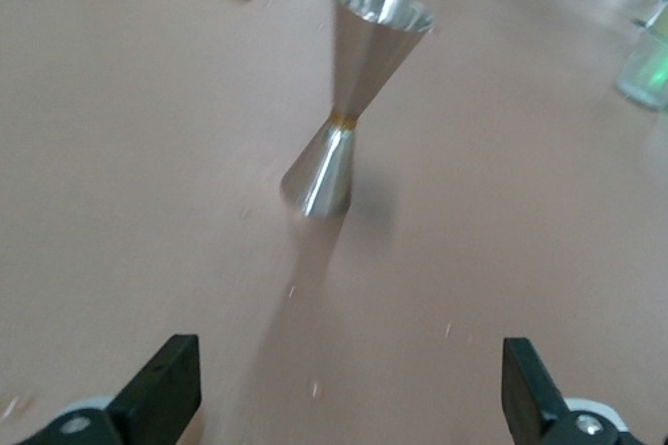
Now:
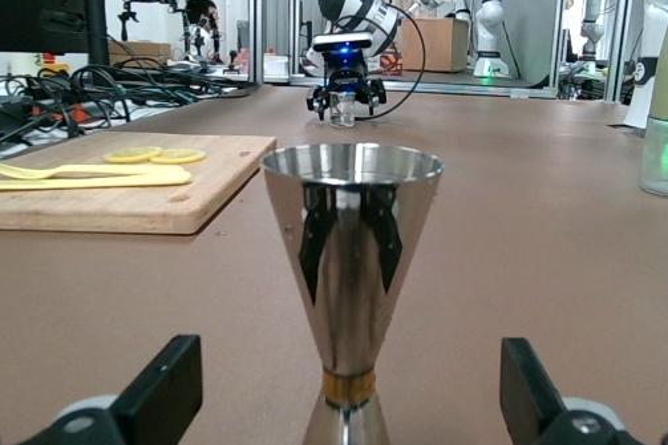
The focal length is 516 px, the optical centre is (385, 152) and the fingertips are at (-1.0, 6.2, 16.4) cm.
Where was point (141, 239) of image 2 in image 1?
out of view
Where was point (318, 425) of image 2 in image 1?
[321, 136]
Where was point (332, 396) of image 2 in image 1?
[334, 121]
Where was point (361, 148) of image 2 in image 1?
out of view
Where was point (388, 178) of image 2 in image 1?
[396, 24]
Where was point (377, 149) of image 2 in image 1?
[399, 1]
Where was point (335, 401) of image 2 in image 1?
[333, 123]
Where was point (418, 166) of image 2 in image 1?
[417, 22]
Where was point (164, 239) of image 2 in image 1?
out of view
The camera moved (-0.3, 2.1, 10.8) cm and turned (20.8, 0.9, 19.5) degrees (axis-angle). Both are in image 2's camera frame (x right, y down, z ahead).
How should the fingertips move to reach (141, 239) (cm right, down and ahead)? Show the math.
Match in image 1: out of view, so can't triangulate
Depth by eye ~ 36.8 cm
Right of the camera ~ -17.6 cm
Down from the camera ~ 6.3 cm
Offset = (right, down, depth) - fingertips = (-17.6, 6.3, 36.8) - (-1.0, 6.2, 16.4) = (-16.6, 0.1, 20.4) cm
Between the fingers? no
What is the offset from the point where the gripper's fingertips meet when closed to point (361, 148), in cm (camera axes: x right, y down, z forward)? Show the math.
Match in image 1: out of view, so can't triangulate
Depth by eye ~ 15.6 cm
Right of the camera = (x - centre x) * depth / focal length = (361 - 385) * 15.6 / 516 = -0.7 cm
Down from the camera = (y - centre y) * depth / focal length = (148 - 152) * 15.6 / 516 = -0.1 cm
Offset = (right, down, depth) - fingertips = (-0.7, -0.1, 15.6) - (-1.0, 6.2, 16.4) = (0.3, -6.3, -0.8) cm
Between the fingers? no
